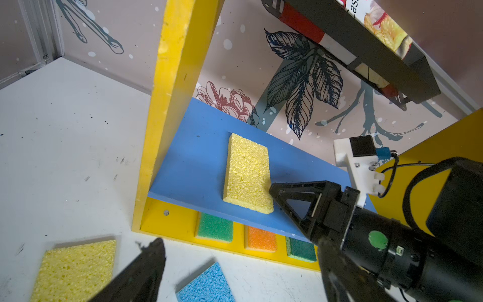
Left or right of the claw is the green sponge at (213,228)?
I'm going with left.
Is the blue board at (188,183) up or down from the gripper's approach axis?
The gripper should go down.
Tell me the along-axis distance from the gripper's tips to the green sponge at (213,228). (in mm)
162mm from the fingertips.
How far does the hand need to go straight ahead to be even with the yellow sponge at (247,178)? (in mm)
That'd be 150mm.
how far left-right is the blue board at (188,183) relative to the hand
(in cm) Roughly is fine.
7cm to the left, roughly.
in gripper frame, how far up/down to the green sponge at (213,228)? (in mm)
It's 183mm down.
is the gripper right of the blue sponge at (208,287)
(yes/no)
Yes.
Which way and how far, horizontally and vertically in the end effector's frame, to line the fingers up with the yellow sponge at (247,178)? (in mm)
Move 13mm to the right and 68mm down.
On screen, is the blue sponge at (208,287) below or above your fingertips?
In the frame, the blue sponge at (208,287) is below the fingertips.
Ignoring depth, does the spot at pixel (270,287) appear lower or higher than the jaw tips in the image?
The spot at pixel (270,287) is lower in the image.
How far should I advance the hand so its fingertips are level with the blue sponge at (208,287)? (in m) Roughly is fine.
Approx. 0.09m.
